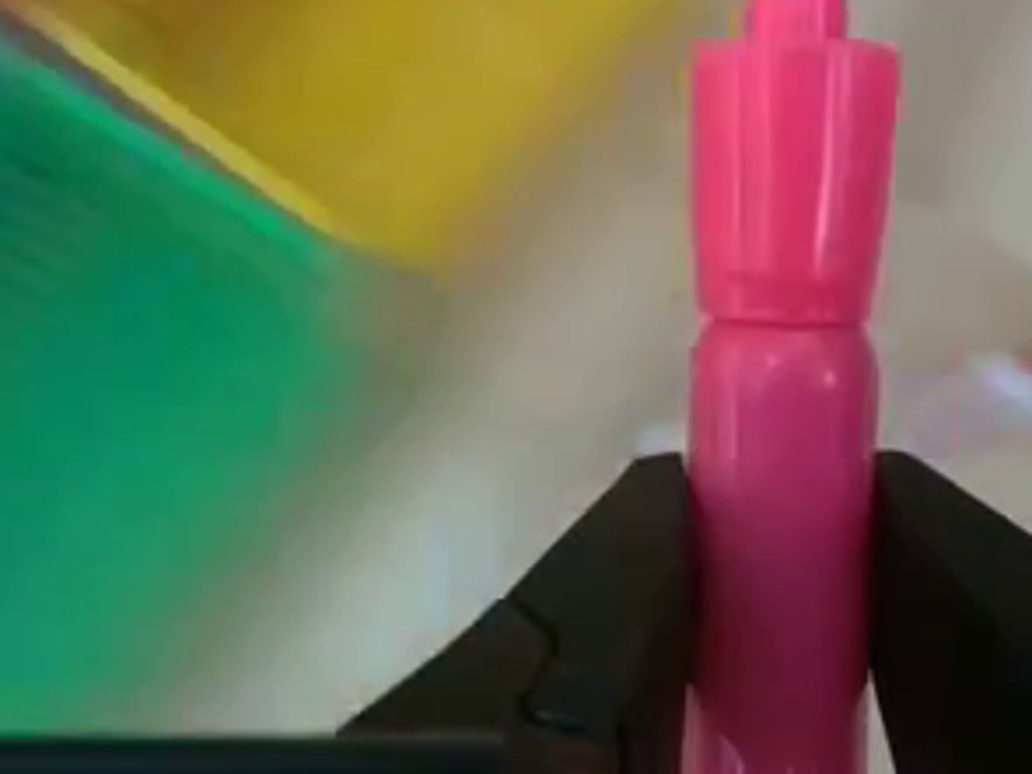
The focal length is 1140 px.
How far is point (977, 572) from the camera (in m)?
0.078
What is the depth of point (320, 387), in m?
0.285
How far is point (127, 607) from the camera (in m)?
0.269
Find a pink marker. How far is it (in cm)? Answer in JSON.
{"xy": [785, 425], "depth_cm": 9.2}
